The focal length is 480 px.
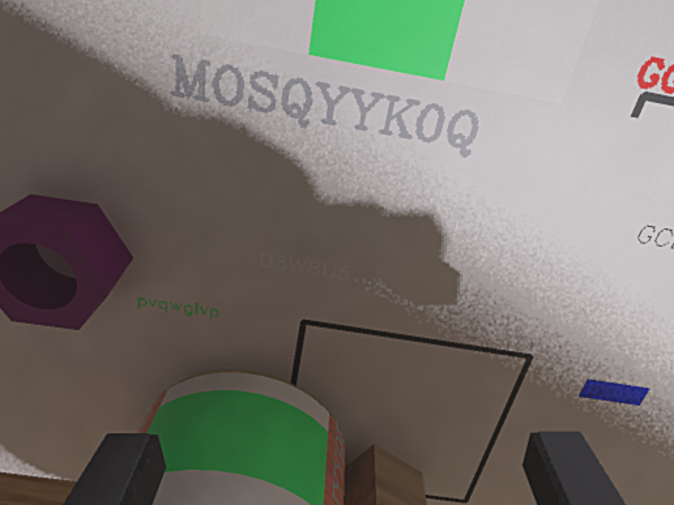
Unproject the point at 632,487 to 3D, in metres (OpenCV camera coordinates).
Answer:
(0.116, 0.092, 0.186)

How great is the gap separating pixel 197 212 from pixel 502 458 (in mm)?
142

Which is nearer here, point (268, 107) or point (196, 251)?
point (268, 107)

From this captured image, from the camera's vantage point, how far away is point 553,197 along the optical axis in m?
0.133

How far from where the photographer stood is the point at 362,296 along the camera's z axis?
0.150m

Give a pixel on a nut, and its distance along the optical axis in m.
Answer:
(33, 277), 0.142 m

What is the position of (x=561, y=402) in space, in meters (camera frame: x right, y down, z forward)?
(0.079, 0.053, 0.167)

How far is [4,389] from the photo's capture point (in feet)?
0.568

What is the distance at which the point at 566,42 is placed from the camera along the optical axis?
0.114m

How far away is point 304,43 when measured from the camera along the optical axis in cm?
11.7

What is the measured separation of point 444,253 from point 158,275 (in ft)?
0.285

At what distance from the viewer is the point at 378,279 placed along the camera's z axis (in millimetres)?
147

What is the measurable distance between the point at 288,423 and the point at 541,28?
128 millimetres

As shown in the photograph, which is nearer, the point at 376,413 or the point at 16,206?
the point at 16,206

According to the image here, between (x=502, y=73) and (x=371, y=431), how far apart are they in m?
0.128

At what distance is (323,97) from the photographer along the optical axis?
12.3 centimetres

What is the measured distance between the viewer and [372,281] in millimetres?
147
